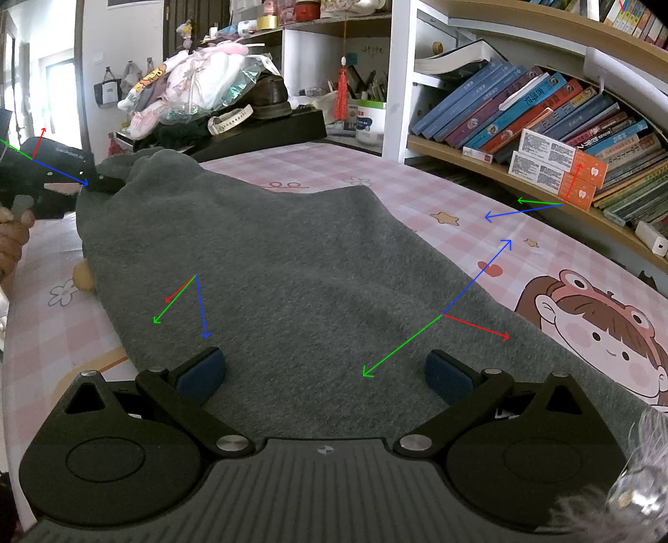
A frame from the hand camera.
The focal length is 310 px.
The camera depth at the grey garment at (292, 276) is 7.1 in.
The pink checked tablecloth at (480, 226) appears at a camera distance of 12.8 in.
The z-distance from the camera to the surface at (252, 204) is 9.5 in.
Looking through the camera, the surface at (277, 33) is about 26.8 in away.
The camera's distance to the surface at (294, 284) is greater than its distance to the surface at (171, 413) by 4.4 in.
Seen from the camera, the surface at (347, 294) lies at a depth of 6.7 in.
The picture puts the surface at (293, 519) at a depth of 1.5 in.
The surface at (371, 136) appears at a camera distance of 23.7 in.
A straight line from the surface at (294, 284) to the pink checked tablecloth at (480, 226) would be 10.1 in long.
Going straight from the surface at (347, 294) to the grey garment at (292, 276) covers 1.4 in.
